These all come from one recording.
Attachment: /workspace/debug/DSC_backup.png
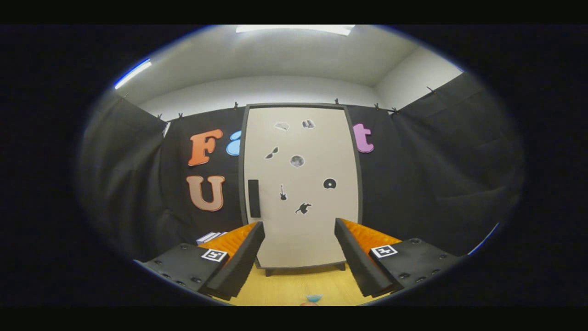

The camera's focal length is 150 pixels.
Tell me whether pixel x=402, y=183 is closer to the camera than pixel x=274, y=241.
no
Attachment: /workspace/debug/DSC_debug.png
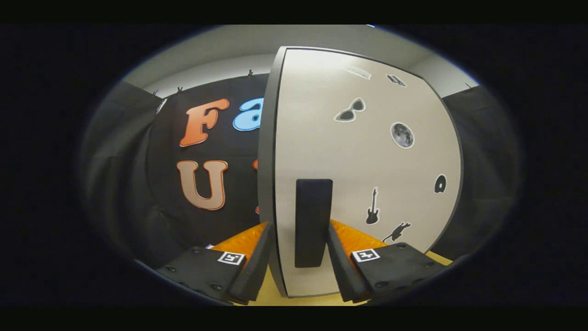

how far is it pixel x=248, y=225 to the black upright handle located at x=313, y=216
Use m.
0.610 meters
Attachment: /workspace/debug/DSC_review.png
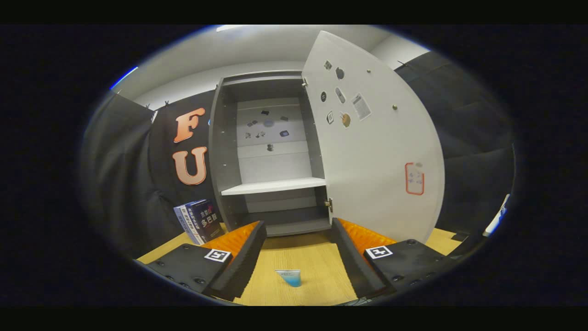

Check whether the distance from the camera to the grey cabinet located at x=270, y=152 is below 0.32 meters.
no
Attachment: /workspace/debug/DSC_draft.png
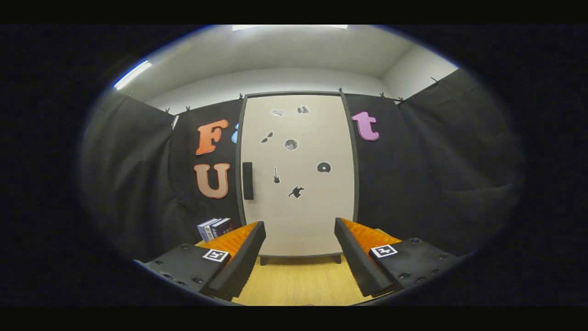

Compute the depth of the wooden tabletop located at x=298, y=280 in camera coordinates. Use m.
0.450 meters
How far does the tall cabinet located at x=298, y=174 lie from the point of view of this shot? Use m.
0.511 meters
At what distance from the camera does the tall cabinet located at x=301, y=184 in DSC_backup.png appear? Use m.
0.478 meters
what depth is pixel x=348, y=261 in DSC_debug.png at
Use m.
0.074 meters
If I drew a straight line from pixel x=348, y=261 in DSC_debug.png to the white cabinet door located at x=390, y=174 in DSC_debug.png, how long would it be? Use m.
0.140 meters
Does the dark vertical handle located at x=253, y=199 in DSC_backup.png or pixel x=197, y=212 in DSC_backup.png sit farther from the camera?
pixel x=197, y=212 in DSC_backup.png
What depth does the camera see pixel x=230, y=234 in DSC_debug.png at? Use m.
0.640 meters
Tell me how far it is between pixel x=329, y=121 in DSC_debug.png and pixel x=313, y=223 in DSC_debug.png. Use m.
0.131 meters
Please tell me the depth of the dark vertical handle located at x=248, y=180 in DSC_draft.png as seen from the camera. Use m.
0.499 meters
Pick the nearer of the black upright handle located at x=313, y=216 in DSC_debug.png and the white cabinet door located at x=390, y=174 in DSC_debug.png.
the black upright handle
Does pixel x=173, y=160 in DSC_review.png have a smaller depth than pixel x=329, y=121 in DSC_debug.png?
no
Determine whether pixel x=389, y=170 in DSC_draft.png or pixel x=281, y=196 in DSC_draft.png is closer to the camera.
pixel x=281, y=196 in DSC_draft.png
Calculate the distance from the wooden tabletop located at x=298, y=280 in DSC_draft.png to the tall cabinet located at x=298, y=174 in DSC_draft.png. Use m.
0.493 meters
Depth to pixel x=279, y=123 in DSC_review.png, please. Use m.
0.803 meters
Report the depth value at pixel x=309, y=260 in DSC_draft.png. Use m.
0.607 meters
